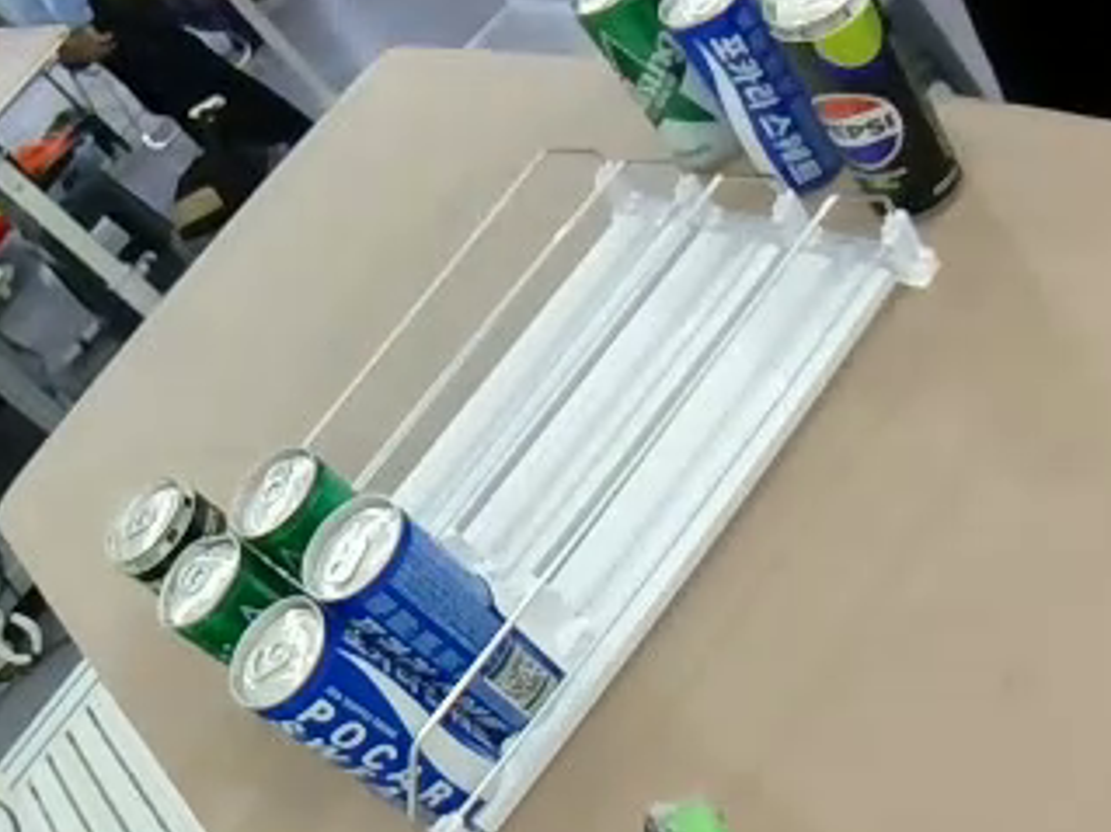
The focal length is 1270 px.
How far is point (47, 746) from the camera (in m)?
1.137
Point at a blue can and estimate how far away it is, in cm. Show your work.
Location: (297, 670)
Endpoints: (327, 758), (392, 686)
Size in pixels = √((392 − 327)² + (758 − 686)²) = 97 px
Actual size ≈ 4.2 cm
Depth = focal length × actual size / size in pixels = 1270 × 4.2 / 97 = 55.0 cm
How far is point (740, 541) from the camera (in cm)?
58.4
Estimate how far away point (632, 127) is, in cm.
83.6
